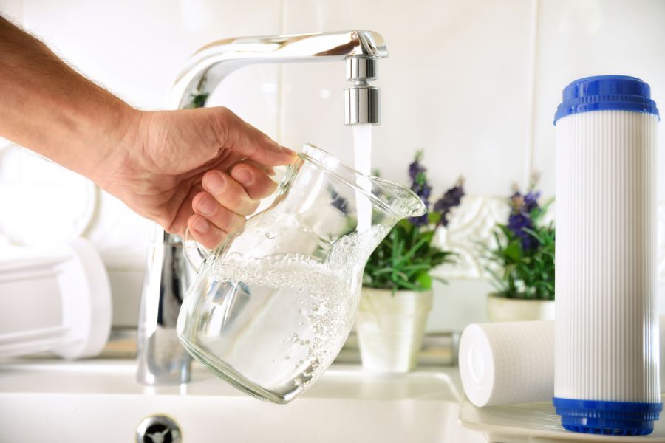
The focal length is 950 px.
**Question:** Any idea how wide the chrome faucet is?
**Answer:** approx. 18.6 centimeters

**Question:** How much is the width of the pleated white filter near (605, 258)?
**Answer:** approx. 6.8 centimeters

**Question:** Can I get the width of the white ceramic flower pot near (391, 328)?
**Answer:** approx. 8.3 centimeters

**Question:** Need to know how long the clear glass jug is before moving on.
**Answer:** approx. 17.2 centimeters

